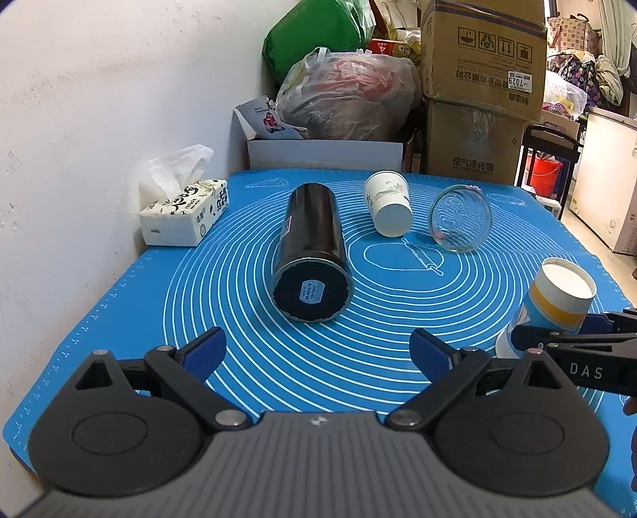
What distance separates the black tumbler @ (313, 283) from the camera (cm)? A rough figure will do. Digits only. 24
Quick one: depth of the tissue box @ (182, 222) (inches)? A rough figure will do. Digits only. 14
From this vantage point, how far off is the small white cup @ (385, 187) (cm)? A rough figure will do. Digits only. 38
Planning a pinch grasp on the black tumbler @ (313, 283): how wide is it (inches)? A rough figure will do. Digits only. 2
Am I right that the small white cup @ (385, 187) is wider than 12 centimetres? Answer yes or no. No
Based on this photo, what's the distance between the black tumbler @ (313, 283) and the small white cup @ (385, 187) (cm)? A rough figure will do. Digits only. 21
